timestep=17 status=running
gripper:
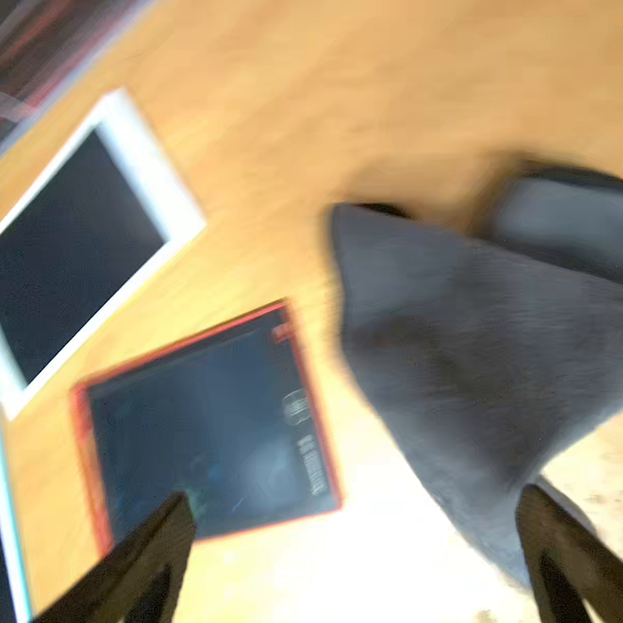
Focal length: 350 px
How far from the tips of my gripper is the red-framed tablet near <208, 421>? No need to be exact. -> 21 centimetres
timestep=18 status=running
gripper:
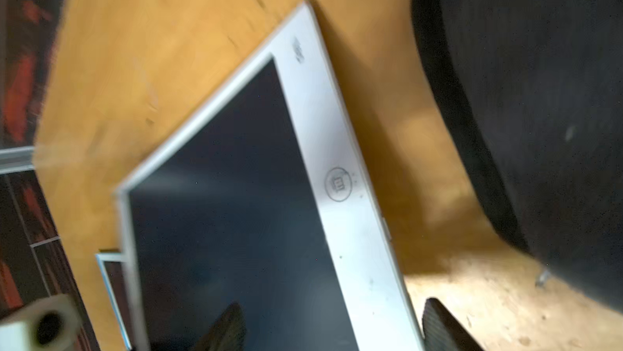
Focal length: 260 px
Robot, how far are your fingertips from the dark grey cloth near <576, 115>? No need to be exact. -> 10 centimetres
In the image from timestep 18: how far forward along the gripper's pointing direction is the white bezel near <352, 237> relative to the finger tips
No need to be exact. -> 3 centimetres
